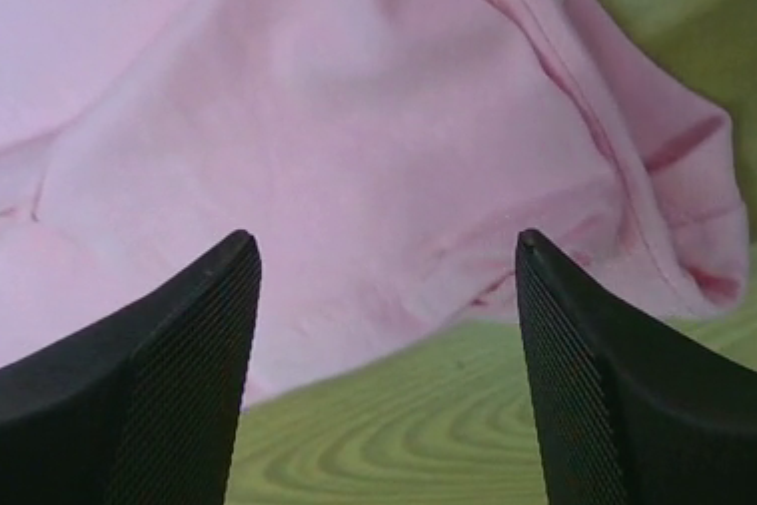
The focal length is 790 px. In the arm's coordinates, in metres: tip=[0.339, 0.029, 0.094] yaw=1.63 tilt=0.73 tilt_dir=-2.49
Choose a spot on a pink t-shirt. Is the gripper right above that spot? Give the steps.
Pink t-shirt: at (172, 20)
Where the gripper would land: (515, 147)
Offset right in the picture ≈ -0.116 m
Offset up in the picture ≈ 0.029 m
Picture right, in the arm's axes = (cos(yaw), sin(yaw)) = (cos(1.63), sin(1.63)) = (-0.059, 0.998)
Picture up, in the arm's axes = (-sin(yaw), cos(yaw)) = (-0.998, -0.059)
Move = offset right * picture right + offset up * picture up = -0.116 * (-0.059, 0.998) + 0.029 * (-0.998, -0.059) = (-0.022, -0.117) m
Target = tip + move = (0.339, 0.029) + (-0.022, -0.117) = (0.317, -0.088) m
Length of the move = sqrt((-0.022)^2 + (-0.117)^2) = 0.119 m
Lined up (within 0.02 m)? 0.119 >= 0.02, so no
